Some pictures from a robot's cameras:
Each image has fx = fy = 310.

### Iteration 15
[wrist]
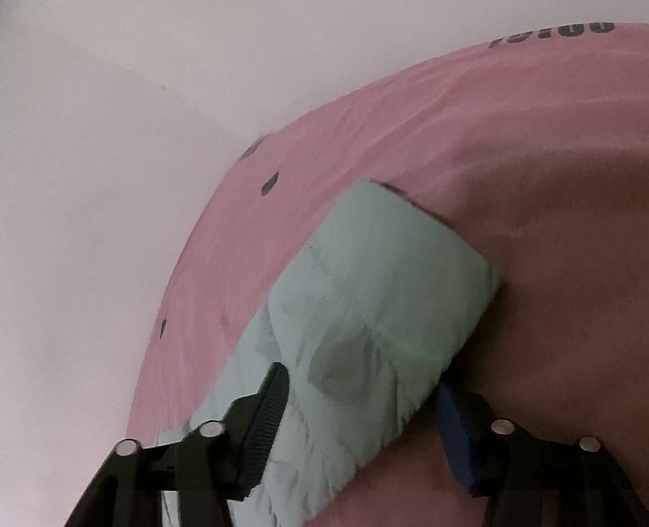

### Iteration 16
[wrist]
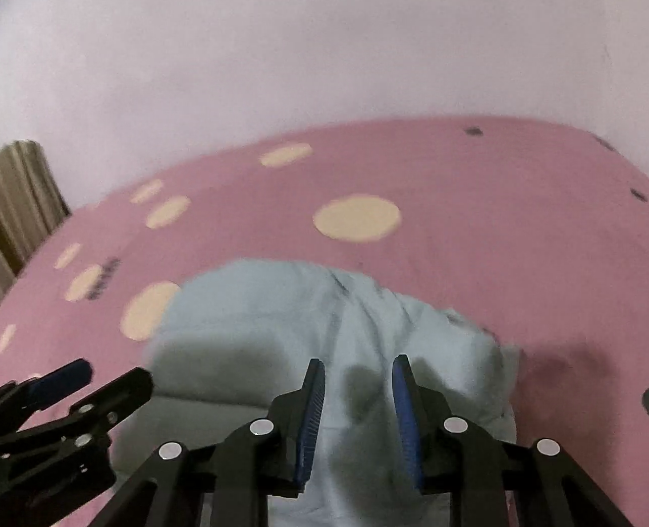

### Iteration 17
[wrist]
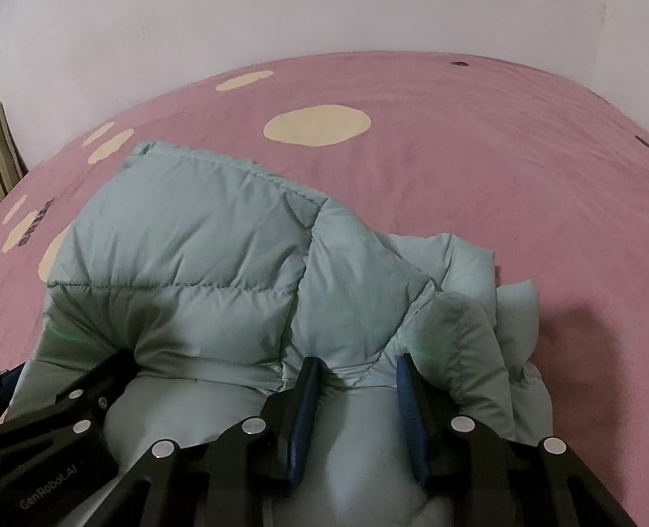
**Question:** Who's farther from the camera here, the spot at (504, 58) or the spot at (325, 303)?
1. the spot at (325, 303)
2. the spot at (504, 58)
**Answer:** 2. the spot at (504, 58)

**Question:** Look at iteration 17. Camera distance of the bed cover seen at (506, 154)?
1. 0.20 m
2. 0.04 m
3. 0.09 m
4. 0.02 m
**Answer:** 1. 0.20 m

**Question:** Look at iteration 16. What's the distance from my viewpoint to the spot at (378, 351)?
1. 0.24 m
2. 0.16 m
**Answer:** 2. 0.16 m

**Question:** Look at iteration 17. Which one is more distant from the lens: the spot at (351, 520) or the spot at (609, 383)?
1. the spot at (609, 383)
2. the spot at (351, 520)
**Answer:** 1. the spot at (609, 383)

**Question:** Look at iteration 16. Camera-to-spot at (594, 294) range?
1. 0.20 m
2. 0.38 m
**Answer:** 1. 0.20 m

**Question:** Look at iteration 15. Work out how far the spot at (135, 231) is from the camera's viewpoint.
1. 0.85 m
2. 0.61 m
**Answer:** 2. 0.61 m

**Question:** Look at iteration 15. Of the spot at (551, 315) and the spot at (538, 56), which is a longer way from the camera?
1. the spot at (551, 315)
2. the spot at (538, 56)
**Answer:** 2. the spot at (538, 56)

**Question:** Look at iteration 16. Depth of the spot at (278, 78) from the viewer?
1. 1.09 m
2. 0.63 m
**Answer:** 2. 0.63 m

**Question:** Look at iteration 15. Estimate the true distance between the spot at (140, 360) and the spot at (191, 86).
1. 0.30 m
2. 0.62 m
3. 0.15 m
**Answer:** 2. 0.62 m

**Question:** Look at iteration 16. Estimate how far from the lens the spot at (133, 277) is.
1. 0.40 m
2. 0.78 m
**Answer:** 1. 0.40 m

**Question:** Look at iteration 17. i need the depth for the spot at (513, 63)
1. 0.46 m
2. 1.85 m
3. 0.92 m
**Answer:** 1. 0.46 m

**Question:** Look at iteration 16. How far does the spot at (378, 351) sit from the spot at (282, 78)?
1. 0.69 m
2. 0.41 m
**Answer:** 1. 0.69 m

